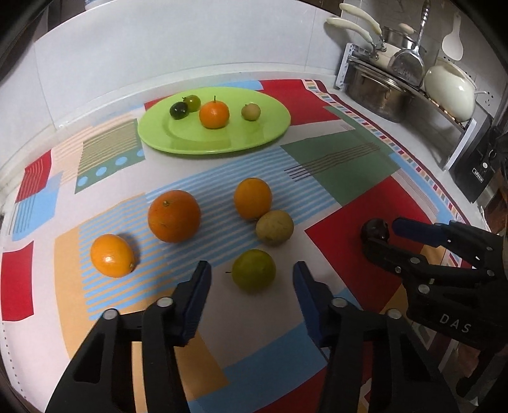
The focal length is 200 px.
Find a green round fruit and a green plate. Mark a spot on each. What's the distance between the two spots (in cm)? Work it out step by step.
Green round fruit: at (253, 273), depth ≈ 11.6 cm
Green plate: at (186, 137), depth ≈ 22.0 cm
Gap across the image ≈ 15.7 cm
Depth gap = 22.0 - 11.6 = 10.4 cm
Straight-line distance = √(gap across the image² + depth gap²) = √(15.7² + 10.4²) = 18.8 cm
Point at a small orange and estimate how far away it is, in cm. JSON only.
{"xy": [111, 255], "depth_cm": 10.7}
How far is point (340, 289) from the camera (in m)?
0.13
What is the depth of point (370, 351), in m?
0.10
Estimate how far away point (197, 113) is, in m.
0.26
